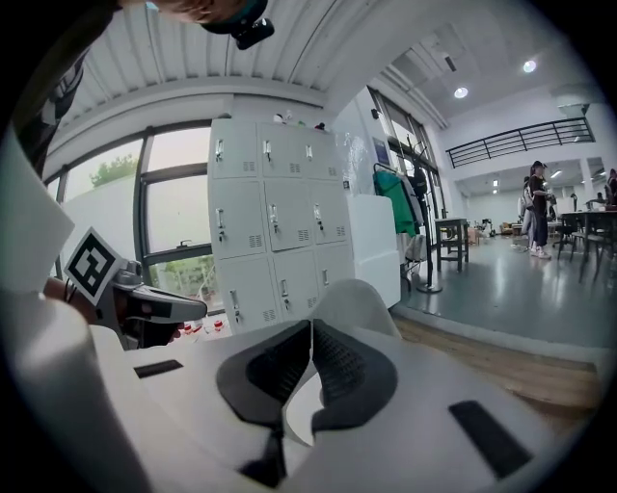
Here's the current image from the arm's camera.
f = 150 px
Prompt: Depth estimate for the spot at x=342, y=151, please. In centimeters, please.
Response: 108.0

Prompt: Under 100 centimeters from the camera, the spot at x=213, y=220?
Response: yep

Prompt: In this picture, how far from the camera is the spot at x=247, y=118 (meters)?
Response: 0.782

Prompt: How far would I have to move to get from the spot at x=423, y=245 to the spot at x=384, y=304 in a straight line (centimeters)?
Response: 205.0

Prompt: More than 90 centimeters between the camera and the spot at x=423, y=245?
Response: yep

